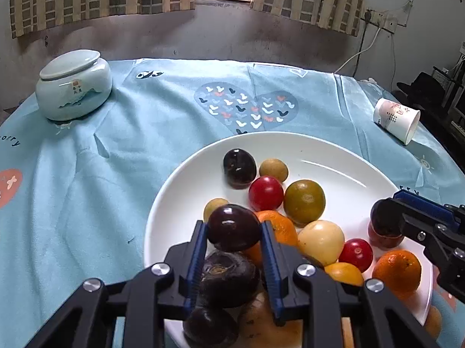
- If a curtain were drawn across the photo starting from the right edge, would the white plate near (352,184) be hidden before the centre is?
= yes
- If things can only be pushed leftward in the camera's view, which of the paper cup near (396,118) or the dark plum near (239,164) should be pushed to widen the gap between them?
= the dark plum
- To get the yellow fruit near (321,238) sliding toward the dark plum near (239,164), which side of it do I hit, left or right, camera view?
= right
- Sweeping a sheet leftward across the whole view, which ends up covered first: the yellow fruit near (321,238) or the paper cup near (396,118)?
= the paper cup
- Is the sign of range_to(the dark plum near (239,164)) minus range_to(the paper cup near (396,118)) positive or negative?
= negative
